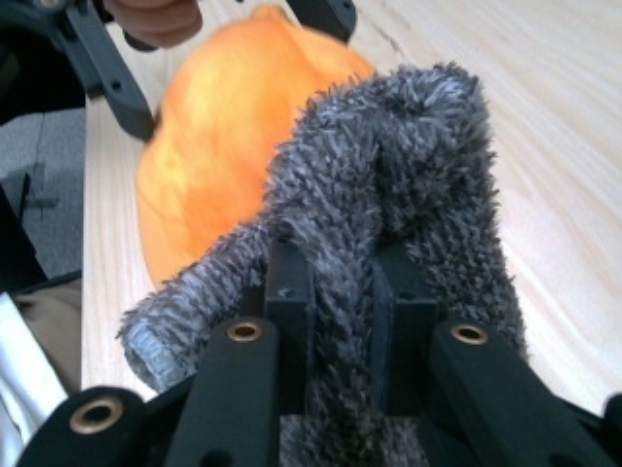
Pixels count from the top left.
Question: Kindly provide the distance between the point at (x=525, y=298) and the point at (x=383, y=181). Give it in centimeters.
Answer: 15.6 cm

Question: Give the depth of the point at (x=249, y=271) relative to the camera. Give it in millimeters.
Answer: 89 mm

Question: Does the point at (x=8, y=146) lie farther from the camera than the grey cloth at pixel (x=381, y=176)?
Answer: Yes

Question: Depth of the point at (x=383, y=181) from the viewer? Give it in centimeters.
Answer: 8.7 cm

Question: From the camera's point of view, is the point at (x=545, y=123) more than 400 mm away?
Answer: No

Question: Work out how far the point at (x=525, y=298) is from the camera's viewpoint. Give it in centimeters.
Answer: 20.9 cm

